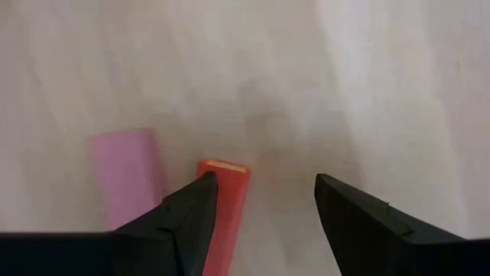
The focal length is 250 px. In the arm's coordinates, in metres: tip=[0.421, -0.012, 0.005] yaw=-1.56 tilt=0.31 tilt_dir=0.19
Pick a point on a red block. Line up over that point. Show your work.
Red block: at (222, 207)
Spot straight below the gripper: (268, 177)
Error right in the picture ≈ -0.021 m
Error up in the picture ≈ -0.012 m
Picture right, in the arm's axes = (cos(yaw), sin(yaw)) = (cos(-1.56), sin(-1.56)) = (0.011, -1.000)
Picture up, in the arm's axes = (-sin(yaw), cos(yaw)) = (1.000, 0.011)
Move = error right · picture right + error up · picture up = -0.021 · (0.011, -1.000) + (-0.012) · (1.000, 0.011) = (-0.012, 0.021) m
New position = tip + move = (0.421, -0.012) + (-0.012, 0.021) = (0.409, 0.009) m
Distance to move = √((-0.012)² + 0.021²) = 0.024 m
Lined up to begin with (within 0.02 m)? 0.024 ≥ 0.02, so no
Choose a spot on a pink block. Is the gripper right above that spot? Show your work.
Pink block: at (125, 172)
Spot straight below the gripper: (268, 177)
Error right in the picture ≈ -0.067 m
Error up in the picture ≈ 0.002 m
Picture right, in the arm's axes = (cos(yaw), sin(yaw)) = (cos(-1.56), sin(-1.56)) = (0.011, -1.000)
Picture up, in the arm's axes = (-sin(yaw), cos(yaw)) = (1.000, 0.011)
Move = error right · picture right + error up · picture up = -0.067 · (0.011, -1.000) + 0.002 · (1.000, 0.011) = (0.001, 0.067) m
New position = tip + move = (0.421, -0.012) + (0.001, 0.067) = (0.422, 0.055) m
Distance to move = √(0.001² + 0.067²) = 0.067 m
Lined up (within 0.02 m)? 0.067 ≥ 0.02, so no
